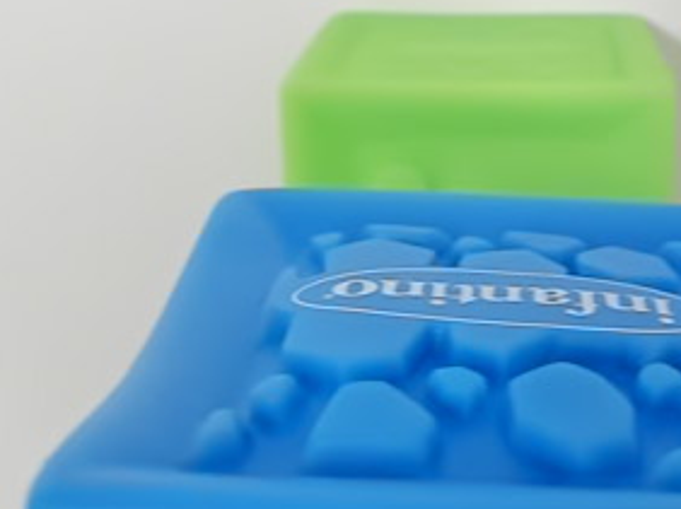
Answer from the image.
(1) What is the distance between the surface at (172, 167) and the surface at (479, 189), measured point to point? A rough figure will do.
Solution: roughly 3 in
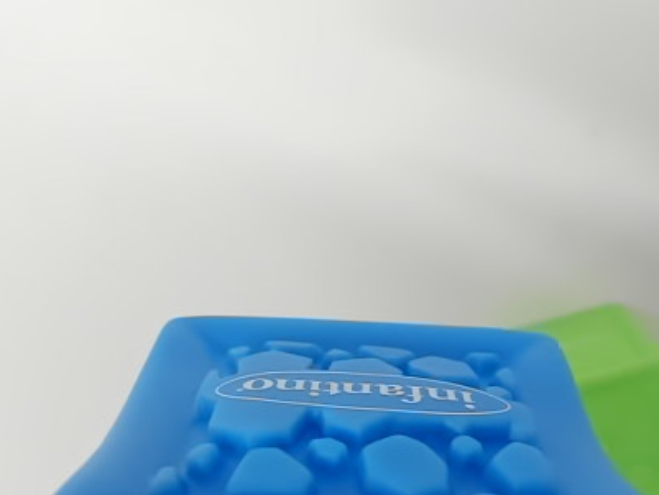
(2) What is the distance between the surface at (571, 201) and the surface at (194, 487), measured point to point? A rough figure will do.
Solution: roughly 9 in
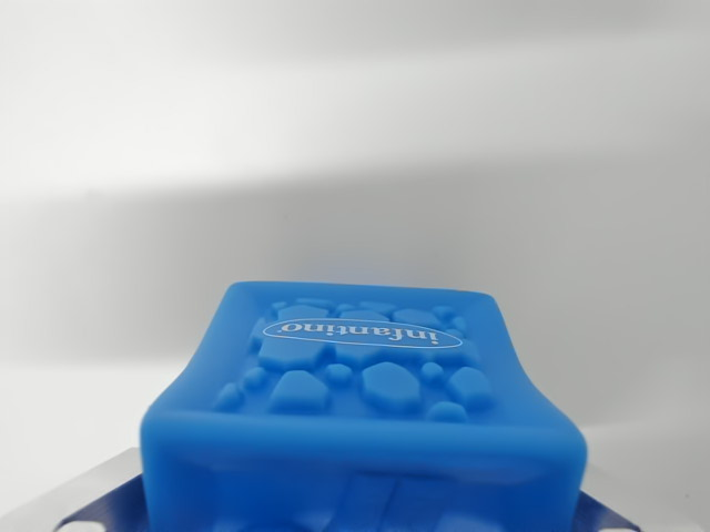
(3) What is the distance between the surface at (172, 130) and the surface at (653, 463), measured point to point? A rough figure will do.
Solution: roughly 6 in
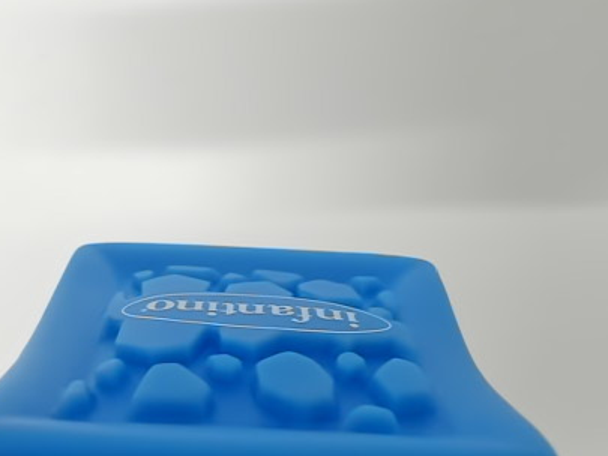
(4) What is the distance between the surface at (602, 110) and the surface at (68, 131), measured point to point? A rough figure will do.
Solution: roughly 7 in
